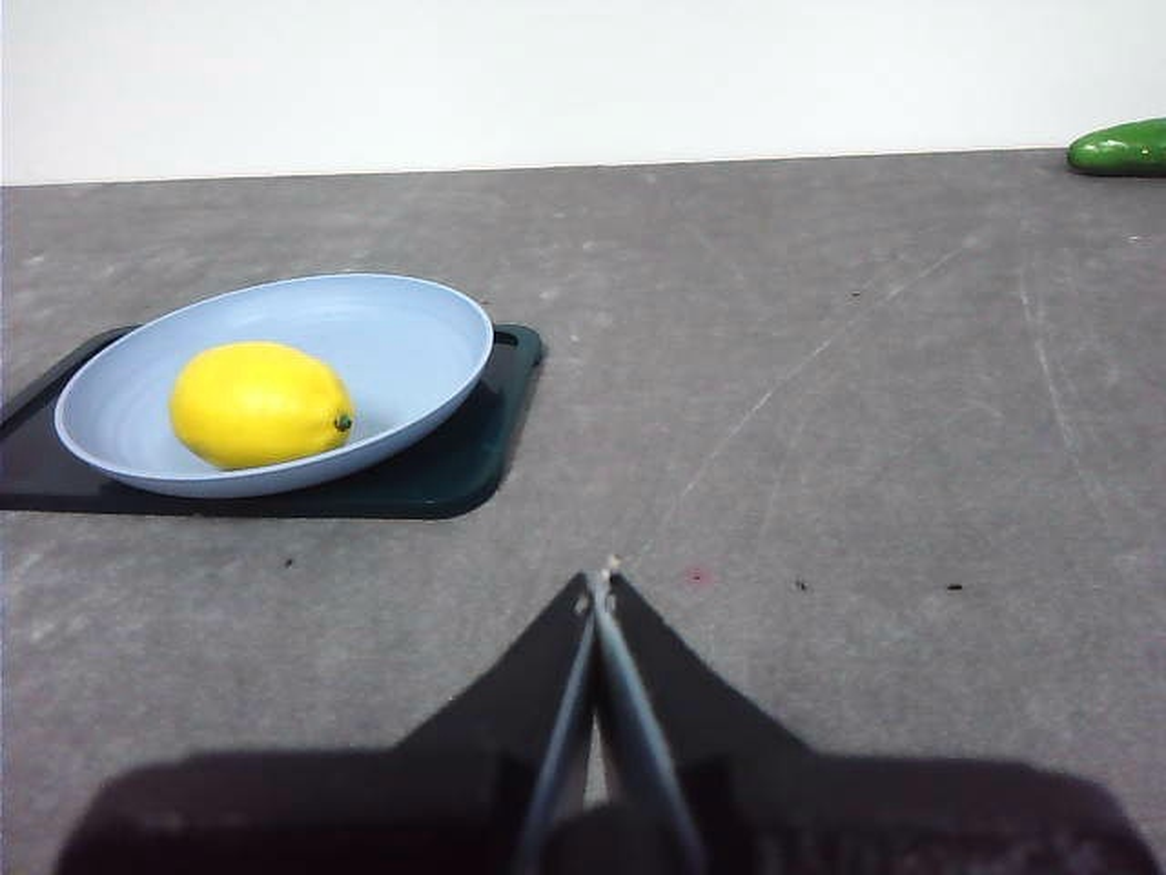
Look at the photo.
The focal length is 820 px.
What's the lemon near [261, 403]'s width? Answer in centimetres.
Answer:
7.0 centimetres.
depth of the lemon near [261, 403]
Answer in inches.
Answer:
12.8 inches.
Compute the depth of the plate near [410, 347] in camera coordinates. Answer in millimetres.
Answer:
439 millimetres.
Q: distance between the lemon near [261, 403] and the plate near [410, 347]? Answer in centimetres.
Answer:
12.3 centimetres.
